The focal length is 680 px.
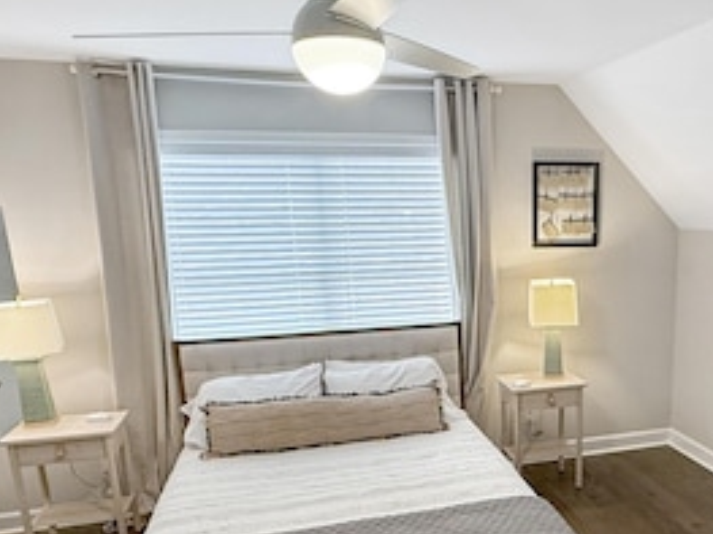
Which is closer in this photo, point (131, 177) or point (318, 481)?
point (318, 481)

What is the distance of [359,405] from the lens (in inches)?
131

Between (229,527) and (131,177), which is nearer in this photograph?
(229,527)

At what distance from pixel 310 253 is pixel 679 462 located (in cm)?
261

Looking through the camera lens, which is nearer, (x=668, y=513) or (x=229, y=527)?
(x=229, y=527)

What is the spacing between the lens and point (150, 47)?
3.59 metres

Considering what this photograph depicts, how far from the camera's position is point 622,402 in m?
4.24

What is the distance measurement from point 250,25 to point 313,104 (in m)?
0.94

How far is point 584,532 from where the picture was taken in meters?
3.15

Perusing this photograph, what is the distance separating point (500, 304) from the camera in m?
4.16

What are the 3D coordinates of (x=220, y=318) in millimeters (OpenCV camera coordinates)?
(-670, 320, 4035)

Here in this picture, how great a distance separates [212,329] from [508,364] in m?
1.71

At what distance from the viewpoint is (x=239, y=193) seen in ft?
13.2

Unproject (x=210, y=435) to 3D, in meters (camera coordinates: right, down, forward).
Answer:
(-0.62, 0.79, 3.28)

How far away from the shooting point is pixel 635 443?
13.9 feet

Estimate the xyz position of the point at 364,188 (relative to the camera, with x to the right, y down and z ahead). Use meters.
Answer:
(0.10, -0.41, 4.08)

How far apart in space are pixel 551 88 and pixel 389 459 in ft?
7.99

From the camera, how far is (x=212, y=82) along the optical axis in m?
4.00

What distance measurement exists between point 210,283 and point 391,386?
115cm

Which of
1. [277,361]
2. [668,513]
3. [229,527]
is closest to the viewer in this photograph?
[229,527]

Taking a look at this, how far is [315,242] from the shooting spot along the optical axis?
407cm

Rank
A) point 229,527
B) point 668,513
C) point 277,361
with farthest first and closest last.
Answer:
point 277,361, point 668,513, point 229,527

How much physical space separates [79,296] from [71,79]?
1.03 metres
